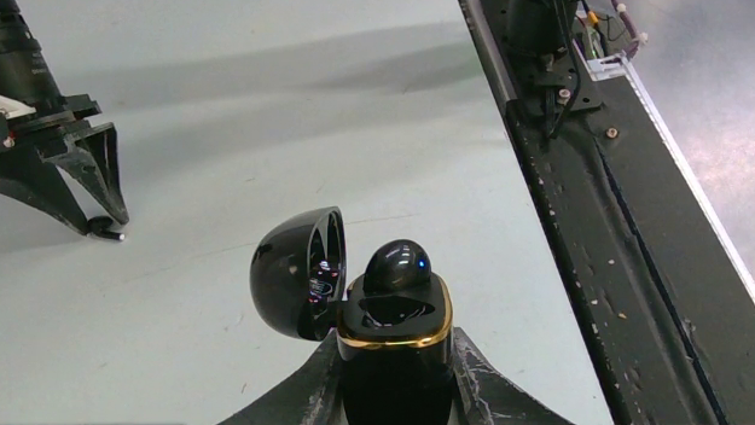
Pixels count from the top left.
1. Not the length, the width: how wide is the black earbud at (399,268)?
I'd estimate 0.5 inches.
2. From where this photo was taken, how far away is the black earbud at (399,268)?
Around 4.3 inches.
